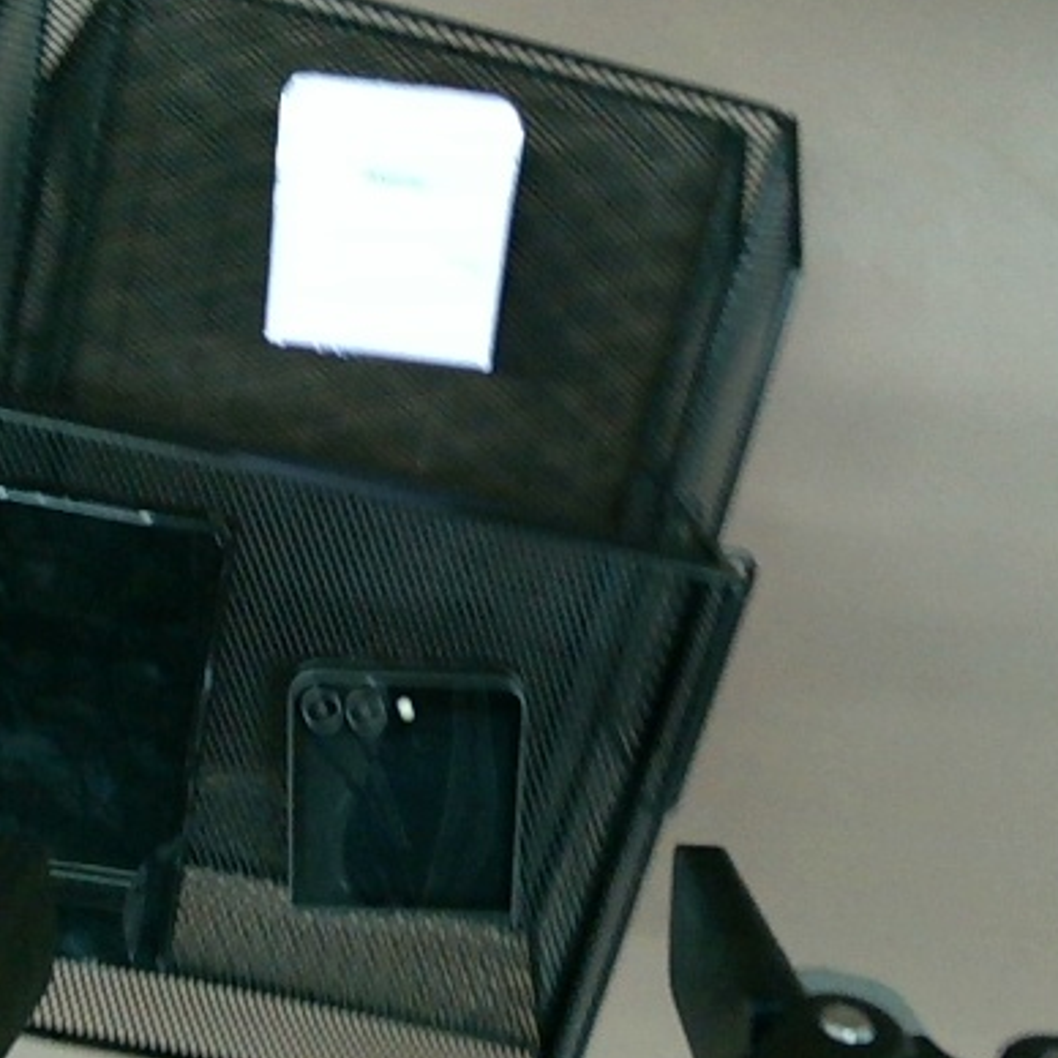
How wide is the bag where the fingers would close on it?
I'd need a view that shows the bag, and this one doesn't.
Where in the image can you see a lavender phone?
(x=394, y=227)
